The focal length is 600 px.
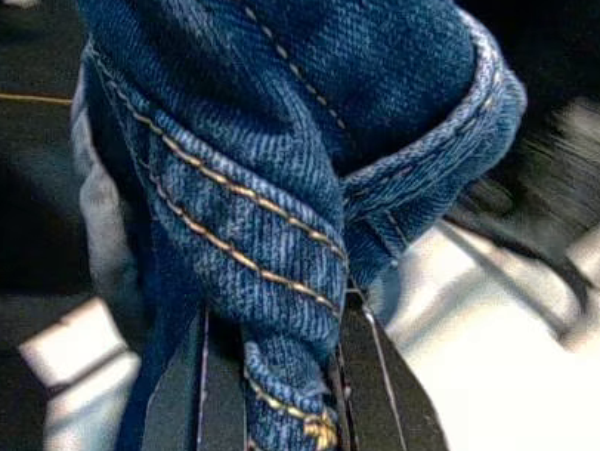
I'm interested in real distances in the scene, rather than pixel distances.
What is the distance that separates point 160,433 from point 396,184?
4.7 cm

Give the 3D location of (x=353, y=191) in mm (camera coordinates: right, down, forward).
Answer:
(8, -5, 90)

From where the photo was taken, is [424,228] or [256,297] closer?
[256,297]

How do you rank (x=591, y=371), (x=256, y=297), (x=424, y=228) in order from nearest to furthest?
(x=256, y=297) < (x=424, y=228) < (x=591, y=371)

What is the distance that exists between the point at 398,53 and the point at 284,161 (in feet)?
0.08

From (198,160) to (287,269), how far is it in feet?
0.06

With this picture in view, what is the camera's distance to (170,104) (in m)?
0.08

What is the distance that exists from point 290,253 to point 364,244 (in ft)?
0.10

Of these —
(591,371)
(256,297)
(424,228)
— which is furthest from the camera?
(591,371)

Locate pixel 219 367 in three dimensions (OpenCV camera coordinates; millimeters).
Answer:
(-10, 18, 76)

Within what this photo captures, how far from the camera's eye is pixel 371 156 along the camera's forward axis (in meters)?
0.09

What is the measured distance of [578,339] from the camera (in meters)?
1.01

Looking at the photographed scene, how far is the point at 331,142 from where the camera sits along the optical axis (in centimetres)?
8.8

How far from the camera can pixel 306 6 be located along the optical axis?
0.08 metres

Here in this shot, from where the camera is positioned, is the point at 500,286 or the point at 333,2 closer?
the point at 333,2

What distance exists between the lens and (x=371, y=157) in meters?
0.09

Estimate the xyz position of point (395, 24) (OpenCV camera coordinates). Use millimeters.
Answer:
(13, -28, 82)

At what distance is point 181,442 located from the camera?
69 millimetres

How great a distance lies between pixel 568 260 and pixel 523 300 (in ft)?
0.57

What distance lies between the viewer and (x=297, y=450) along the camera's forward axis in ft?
0.23

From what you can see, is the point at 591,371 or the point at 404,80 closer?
the point at 404,80

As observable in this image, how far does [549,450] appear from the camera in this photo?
0.91 m
